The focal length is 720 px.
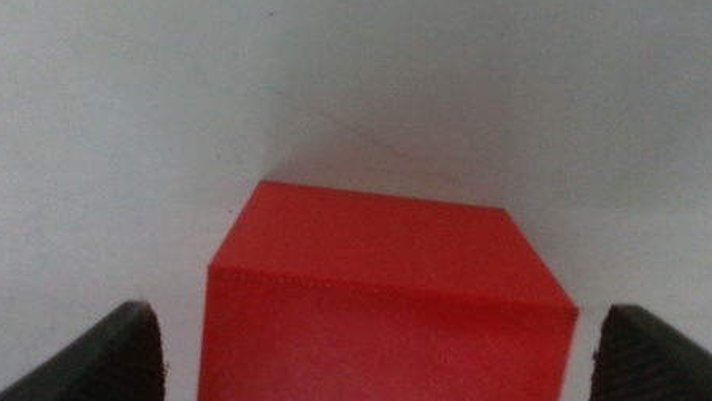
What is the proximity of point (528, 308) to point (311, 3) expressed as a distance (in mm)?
73

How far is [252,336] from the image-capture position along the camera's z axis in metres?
0.10

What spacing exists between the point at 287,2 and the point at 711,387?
0.321 feet

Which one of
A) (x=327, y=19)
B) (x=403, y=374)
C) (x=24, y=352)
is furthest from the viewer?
(x=24, y=352)

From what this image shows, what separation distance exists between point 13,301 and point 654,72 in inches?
5.69

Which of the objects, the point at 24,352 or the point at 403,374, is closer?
the point at 403,374

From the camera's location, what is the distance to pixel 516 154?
0.15m

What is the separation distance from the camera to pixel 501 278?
115 millimetres

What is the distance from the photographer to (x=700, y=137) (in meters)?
0.15

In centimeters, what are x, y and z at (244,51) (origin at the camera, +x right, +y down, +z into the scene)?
(-2.2, -3.0, 14.3)

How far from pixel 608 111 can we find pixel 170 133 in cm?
9.0

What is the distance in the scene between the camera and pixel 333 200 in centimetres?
14.4

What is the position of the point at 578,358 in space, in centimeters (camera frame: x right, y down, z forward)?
(4.9, 3.5, 16.3)

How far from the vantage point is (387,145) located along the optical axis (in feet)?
0.49

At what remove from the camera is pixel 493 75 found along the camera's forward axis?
0.14 m

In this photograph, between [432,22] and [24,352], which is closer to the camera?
[432,22]

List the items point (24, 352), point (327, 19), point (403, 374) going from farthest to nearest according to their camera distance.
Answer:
point (24, 352), point (327, 19), point (403, 374)

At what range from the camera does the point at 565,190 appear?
0.499 ft

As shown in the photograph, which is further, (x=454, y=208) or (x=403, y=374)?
(x=454, y=208)

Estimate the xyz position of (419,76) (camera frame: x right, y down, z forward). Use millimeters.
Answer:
(13, -25, 145)

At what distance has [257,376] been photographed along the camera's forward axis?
10.6 cm
